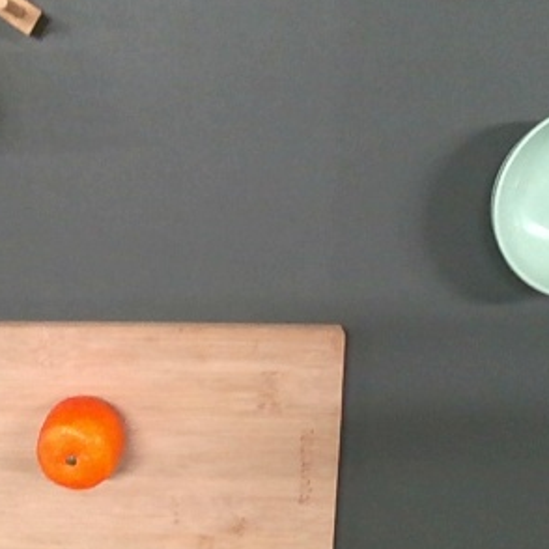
Which way, right or left, should the orange seen at (81, 437) be pushed, as seen from the camera, to bring it to the middle of the picture?
right

If both were moved onto an empty tray, which would take up less of its surface, the wooden cutting board seen at (219, 499) or the orange seen at (81, 437)?
the orange

In a smallest-to-largest lineup, would putting the wooden cutting board seen at (219, 499) after the orange seen at (81, 437) be a mistake?
no

